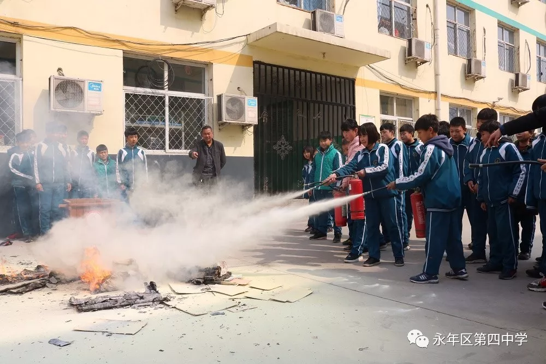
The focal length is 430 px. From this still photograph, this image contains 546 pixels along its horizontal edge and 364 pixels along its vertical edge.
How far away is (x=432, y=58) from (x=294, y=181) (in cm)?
704

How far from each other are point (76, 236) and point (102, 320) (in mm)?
2229

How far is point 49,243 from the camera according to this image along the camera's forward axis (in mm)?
5852

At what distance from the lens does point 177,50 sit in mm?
8938

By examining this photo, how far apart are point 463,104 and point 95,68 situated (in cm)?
1272

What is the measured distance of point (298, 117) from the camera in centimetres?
1116

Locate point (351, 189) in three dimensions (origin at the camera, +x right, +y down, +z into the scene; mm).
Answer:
(1087, 110, 5902)

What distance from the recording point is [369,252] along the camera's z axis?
5727mm

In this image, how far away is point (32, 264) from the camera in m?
5.66

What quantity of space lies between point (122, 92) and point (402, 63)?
8881 millimetres

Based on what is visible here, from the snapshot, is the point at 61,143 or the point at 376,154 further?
the point at 61,143

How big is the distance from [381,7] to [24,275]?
39.3ft

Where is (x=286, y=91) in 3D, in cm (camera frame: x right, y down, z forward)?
(35, -236, 1107)

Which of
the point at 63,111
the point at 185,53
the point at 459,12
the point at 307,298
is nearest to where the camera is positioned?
the point at 307,298

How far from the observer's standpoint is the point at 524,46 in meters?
18.0

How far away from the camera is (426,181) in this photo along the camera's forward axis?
187 inches

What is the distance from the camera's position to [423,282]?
15.6ft

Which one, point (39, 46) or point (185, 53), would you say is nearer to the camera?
point (39, 46)

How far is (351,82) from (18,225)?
8.96 metres

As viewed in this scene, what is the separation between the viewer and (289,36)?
9.57 m

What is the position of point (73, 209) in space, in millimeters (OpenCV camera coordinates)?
(-2682, 371, 5719)

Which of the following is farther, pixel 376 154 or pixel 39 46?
pixel 39 46

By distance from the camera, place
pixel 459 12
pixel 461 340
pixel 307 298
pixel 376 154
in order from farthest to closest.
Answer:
pixel 459 12, pixel 376 154, pixel 307 298, pixel 461 340
